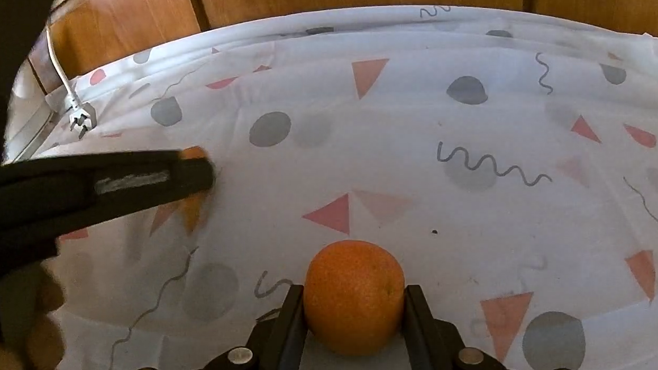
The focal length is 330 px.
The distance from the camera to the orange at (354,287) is 3.9 inches.
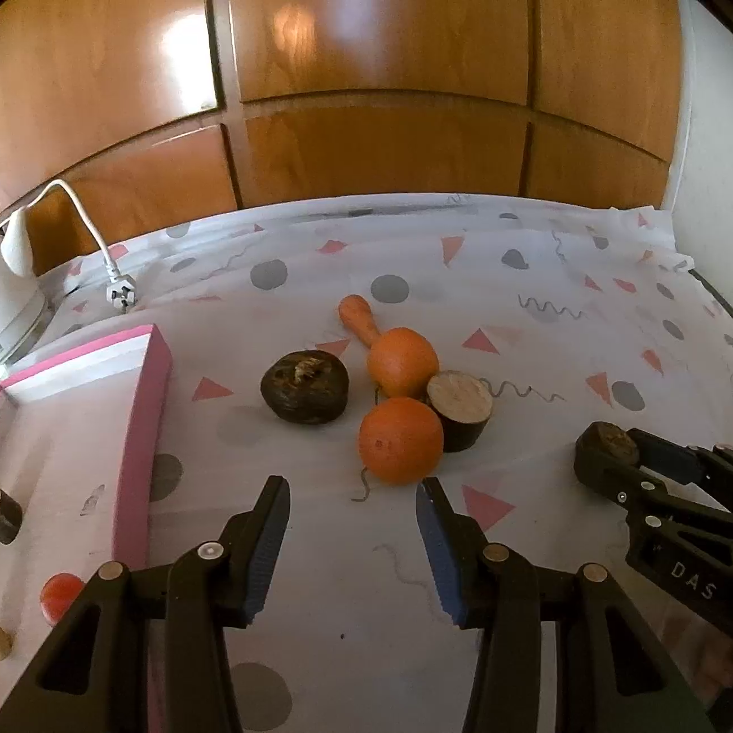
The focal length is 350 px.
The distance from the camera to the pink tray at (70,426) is 7.2 inches.
